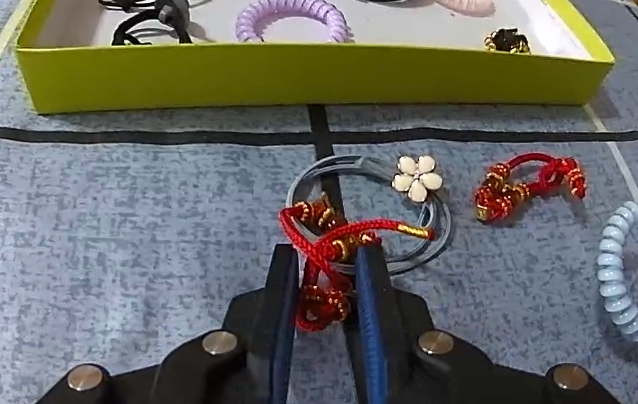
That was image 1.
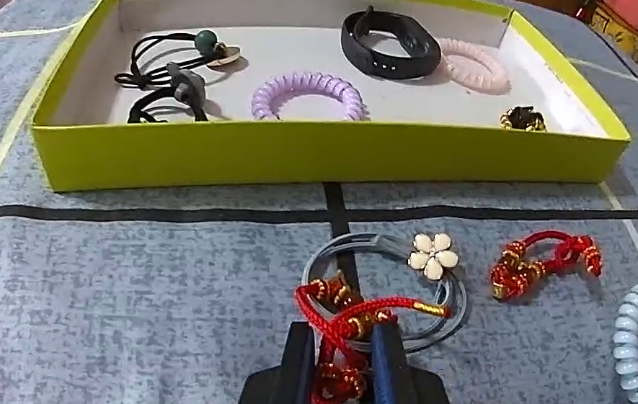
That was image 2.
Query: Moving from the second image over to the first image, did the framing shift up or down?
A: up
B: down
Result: B
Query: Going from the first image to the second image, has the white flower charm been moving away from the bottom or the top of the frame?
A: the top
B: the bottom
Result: A
